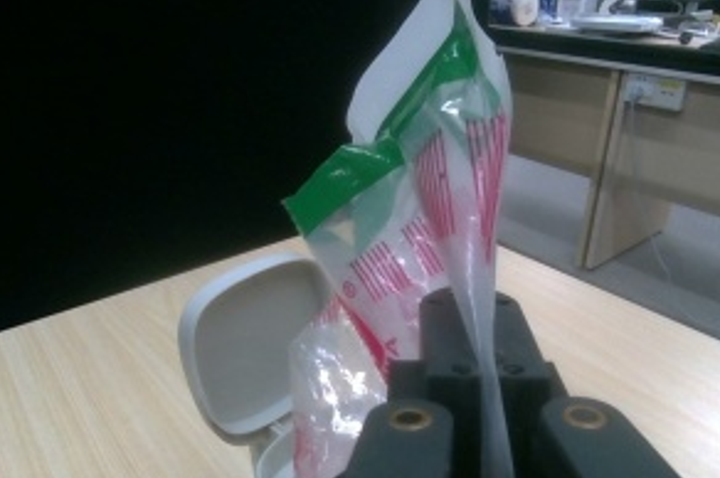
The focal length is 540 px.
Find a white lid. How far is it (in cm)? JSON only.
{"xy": [252, 309], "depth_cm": 22.6}
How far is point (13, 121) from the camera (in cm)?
57.4
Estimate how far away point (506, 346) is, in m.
0.092
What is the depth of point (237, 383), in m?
0.234
